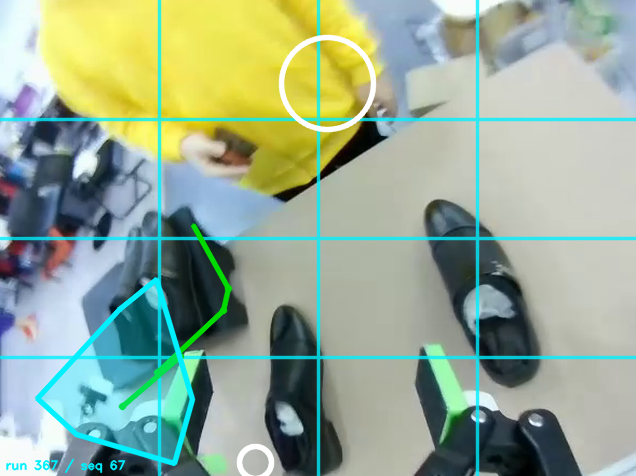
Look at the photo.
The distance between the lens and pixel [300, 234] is 688mm.
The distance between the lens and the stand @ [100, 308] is 815mm.
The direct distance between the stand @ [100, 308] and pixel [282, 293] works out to 475mm.
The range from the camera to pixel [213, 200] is 2374mm.
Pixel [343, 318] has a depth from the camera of 592mm.
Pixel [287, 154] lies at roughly 842mm from the camera.
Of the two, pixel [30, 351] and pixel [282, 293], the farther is pixel [30, 351].
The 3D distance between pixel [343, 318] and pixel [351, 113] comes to 490mm.
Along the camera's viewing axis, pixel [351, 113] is 863mm out.
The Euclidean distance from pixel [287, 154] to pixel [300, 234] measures 236mm.
